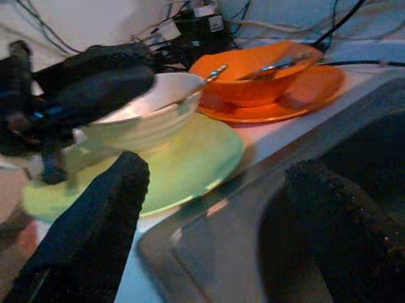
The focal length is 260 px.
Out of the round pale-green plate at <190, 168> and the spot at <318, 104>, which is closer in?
round pale-green plate at <190, 168>
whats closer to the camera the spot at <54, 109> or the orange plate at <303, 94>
spot at <54, 109>
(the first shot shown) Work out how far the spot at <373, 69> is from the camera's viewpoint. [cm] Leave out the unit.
40.3
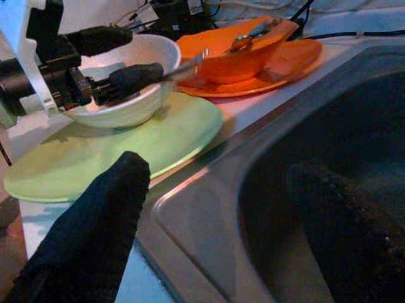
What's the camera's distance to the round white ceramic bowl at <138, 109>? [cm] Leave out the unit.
25.2
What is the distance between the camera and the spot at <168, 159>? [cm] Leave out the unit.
22.3
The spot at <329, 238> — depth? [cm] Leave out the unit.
7.6
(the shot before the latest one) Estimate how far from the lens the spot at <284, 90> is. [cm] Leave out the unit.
34.1
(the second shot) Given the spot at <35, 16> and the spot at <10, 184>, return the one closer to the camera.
spot at <35, 16>
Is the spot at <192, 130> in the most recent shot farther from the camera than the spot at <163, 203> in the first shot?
yes
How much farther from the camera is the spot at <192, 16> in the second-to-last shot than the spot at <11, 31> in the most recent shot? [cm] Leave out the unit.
45.9
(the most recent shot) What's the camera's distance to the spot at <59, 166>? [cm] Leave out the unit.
25.6
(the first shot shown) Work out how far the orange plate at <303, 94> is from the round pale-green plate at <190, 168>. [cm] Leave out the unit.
21.1
